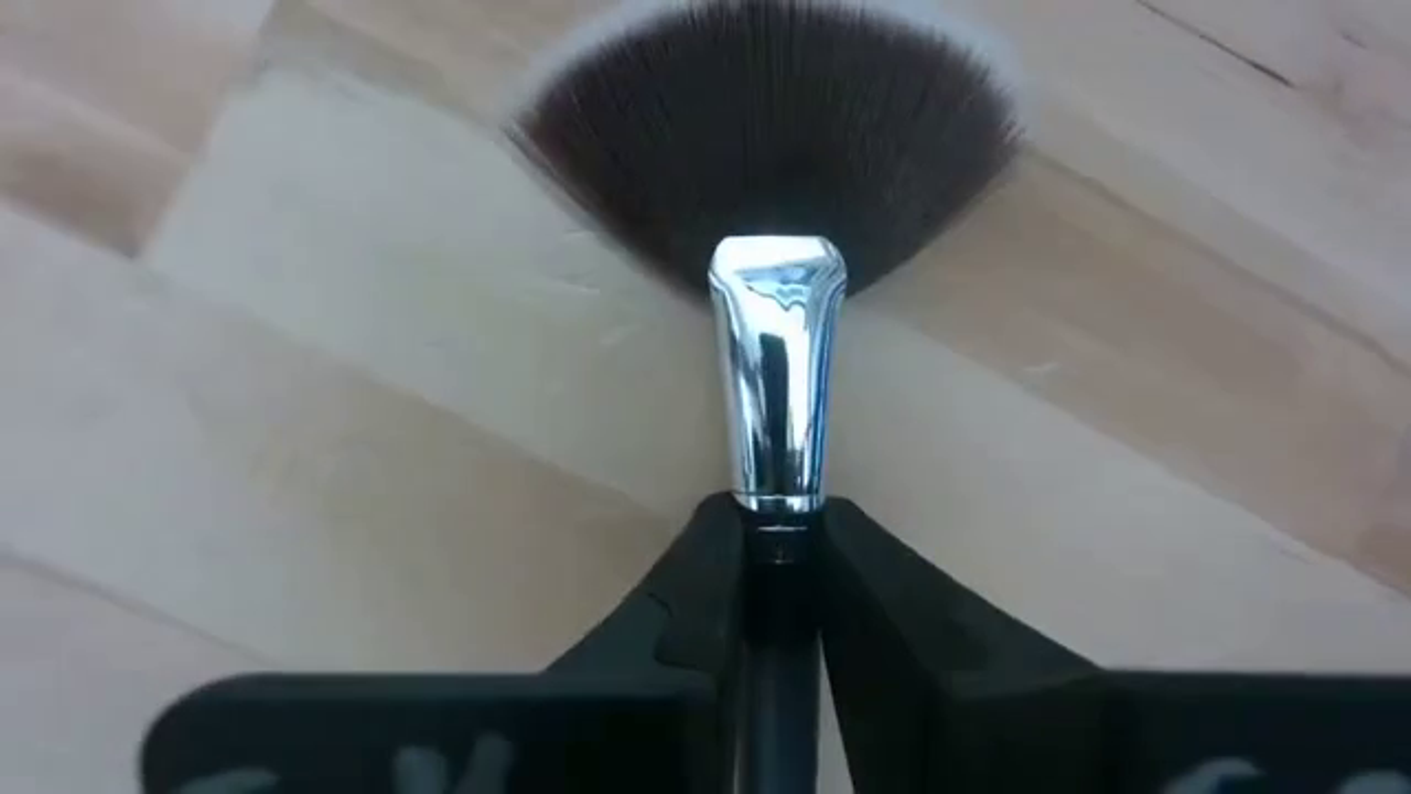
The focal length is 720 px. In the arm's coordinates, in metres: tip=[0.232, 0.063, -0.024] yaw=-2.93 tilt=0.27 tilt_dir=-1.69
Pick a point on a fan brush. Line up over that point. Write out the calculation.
Fan brush: at (770, 133)
Spot straight below the gripper: (776, 522)
Error right in the picture ≈ -0.004 m
Error up in the picture ≈ 0.055 m
Picture right, in the arm's axes = (cos(yaw), sin(yaw)) = (cos(-2.93), sin(-2.93)) = (-0.978, -0.210)
Picture up, in the arm's axes = (-sin(yaw), cos(yaw)) = (0.210, -0.978)
Move = error right * picture right + error up * picture up = -0.004 * (-0.978, -0.210) + 0.055 * (0.210, -0.978) = (0.015, -0.053) m
Goal = tip + move = (0.232, 0.063) + (0.015, -0.053) = (0.247, 0.010) m
Length of the move = sqrt(0.015^2 + (-0.053)^2) = 0.055 m
Lined up to begin with (within 0.02 m)? 0.055 >= 0.02, so no
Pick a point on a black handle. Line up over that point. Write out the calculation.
Black handle: at (768, 530)
Spot straight below the gripper: (776, 522)
Error right in the picture ≈ -0.004 m
Error up in the picture ≈ 0.004 m
Picture right, in the arm's axes = (cos(yaw), sin(yaw)) = (cos(-2.93), sin(-2.93)) = (-0.978, -0.210)
Picture up, in the arm's axes = (-sin(yaw), cos(yaw)) = (0.210, -0.978)
Move = error right * picture right + error up * picture up = -0.004 * (-0.978, -0.210) + 0.004 * (0.210, -0.978) = (0.005, -0.003) m
Goal = tip + move = (0.232, 0.063) + (0.005, -0.003) = (0.237, 0.060) m
Length of the move = sqrt(0.005^2 + (-0.003)^2) = 0.006 m
Lined up to begin with (within 0.02 m)? 0.006 < 0.02, so yes
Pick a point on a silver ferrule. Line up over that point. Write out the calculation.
Silver ferrule: at (774, 378)
Spot straight below the gripper: (776, 522)
Error right in the picture ≈ -0.004 m
Error up in the picture ≈ 0.023 m
Picture right, in the arm's axes = (cos(yaw), sin(yaw)) = (cos(-2.93), sin(-2.93)) = (-0.978, -0.210)
Picture up, in the arm's axes = (-sin(yaw), cos(yaw)) = (0.210, -0.978)
Move = error right * picture right + error up * picture up = -0.004 * (-0.978, -0.210) + 0.023 * (0.210, -0.978) = (0.009, -0.022) m
Goal = tip + move = (0.232, 0.063) + (0.009, -0.022) = (0.241, 0.041) m
Length of the move = sqrt(0.009^2 + (-0.022)^2) = 0.024 m
Lined up to begin with (within 0.02 m)? 0.024 >= 0.02, so no
